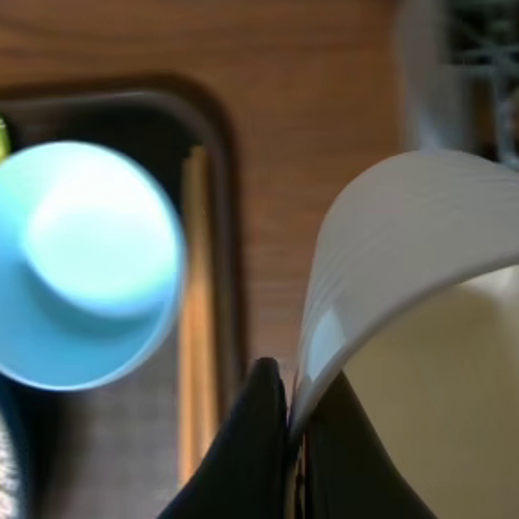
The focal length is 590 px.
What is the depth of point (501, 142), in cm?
29.9
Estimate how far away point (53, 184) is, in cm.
31.4
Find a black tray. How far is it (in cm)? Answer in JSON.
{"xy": [104, 440], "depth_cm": 32.6}
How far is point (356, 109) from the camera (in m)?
0.324
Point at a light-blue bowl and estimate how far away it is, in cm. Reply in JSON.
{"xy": [68, 236], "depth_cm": 33.1}
